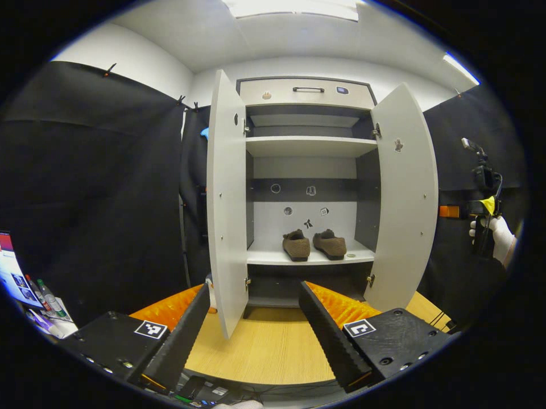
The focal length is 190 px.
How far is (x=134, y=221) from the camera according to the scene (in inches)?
28.23

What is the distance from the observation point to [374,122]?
499mm

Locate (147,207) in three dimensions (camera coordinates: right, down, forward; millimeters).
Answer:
(-661, 18, 799)

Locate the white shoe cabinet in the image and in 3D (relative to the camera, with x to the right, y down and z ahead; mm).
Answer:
(307, 94), at (131, -439, 521)

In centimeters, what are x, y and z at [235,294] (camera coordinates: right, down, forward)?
(-9.9, 28.4, 43.9)

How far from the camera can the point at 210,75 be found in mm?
1409

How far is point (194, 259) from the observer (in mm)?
1076

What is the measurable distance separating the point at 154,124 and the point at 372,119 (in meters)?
1.063

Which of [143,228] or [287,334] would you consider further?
[143,228]

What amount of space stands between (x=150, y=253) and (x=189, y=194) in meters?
0.470

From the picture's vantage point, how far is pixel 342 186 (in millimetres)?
801

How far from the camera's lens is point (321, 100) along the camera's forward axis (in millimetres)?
521

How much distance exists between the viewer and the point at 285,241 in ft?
2.082

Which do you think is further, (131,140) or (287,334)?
(131,140)

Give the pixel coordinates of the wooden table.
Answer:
[266,352]

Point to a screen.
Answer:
[4, 267]

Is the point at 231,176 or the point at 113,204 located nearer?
the point at 231,176

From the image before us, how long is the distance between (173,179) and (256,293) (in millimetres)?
856

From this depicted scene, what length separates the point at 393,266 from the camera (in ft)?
1.285

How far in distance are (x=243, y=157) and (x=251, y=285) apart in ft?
1.825
